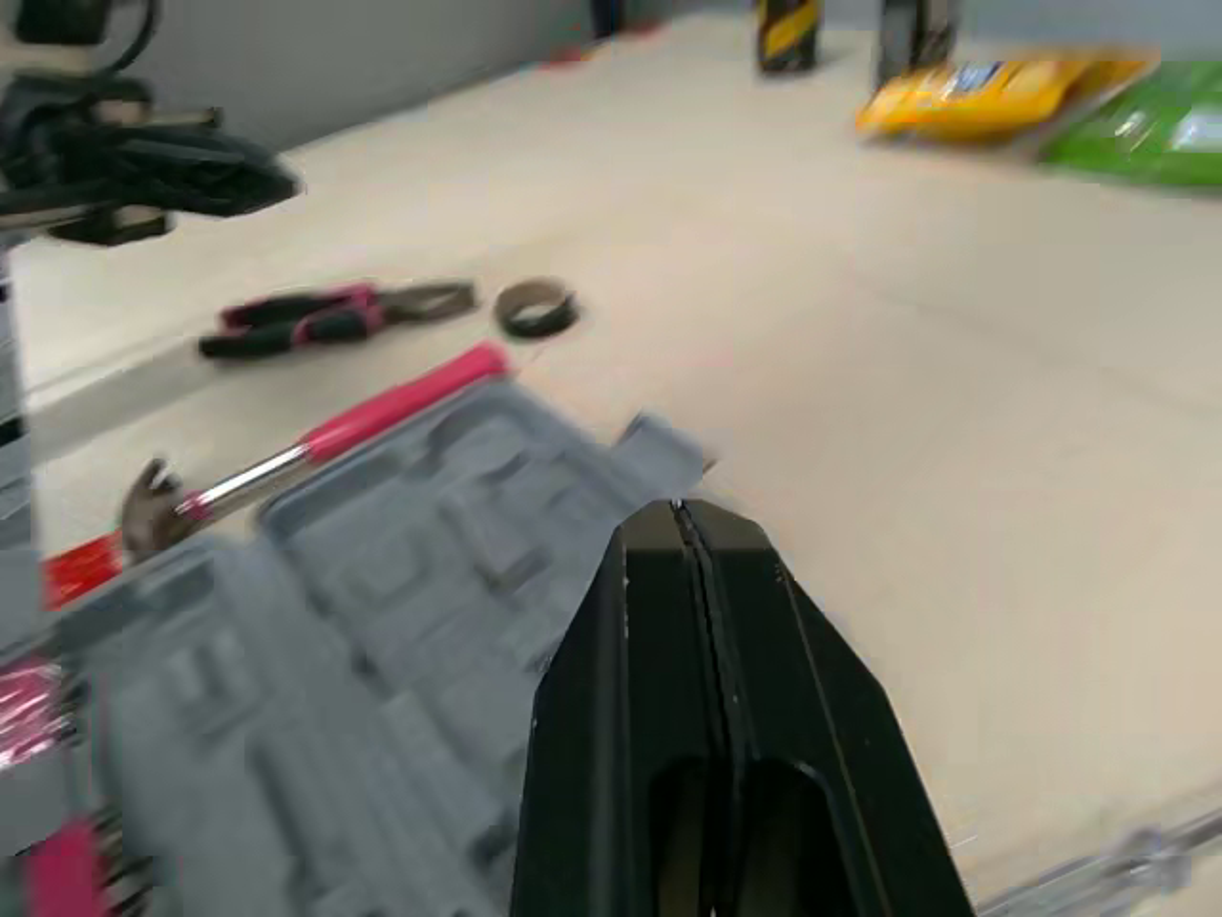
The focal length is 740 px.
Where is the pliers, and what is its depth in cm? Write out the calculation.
Position in the image: (335, 312)
Edge pixels: (200, 338), (473, 290)
Apparent size = sqrt((473 - 200)^2 + (338 - 290)^2) = 277 px
Physical size ≈ 15.9 cm
Distance from the camera = focal length * physical size / apparent size = 740 * 15.9 / 277 = 42.5 cm
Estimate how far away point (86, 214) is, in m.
0.30
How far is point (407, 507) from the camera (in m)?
0.29
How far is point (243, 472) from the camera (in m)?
0.33
